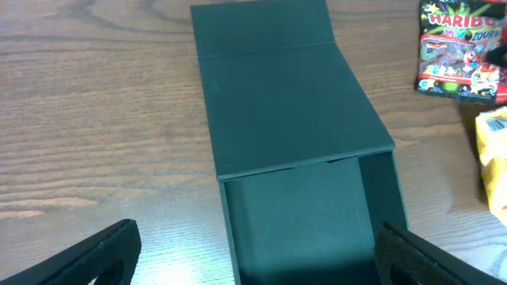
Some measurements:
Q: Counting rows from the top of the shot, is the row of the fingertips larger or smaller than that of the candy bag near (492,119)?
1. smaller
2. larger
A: 2
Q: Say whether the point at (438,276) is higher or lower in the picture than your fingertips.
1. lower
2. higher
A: 1
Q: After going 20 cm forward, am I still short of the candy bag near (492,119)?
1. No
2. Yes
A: 2
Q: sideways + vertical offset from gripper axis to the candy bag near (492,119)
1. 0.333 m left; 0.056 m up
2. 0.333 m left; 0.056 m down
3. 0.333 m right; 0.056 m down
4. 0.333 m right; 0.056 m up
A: 3
